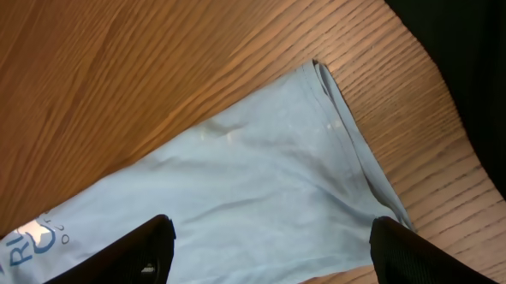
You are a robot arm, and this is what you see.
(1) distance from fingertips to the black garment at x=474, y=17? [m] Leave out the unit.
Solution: 0.199
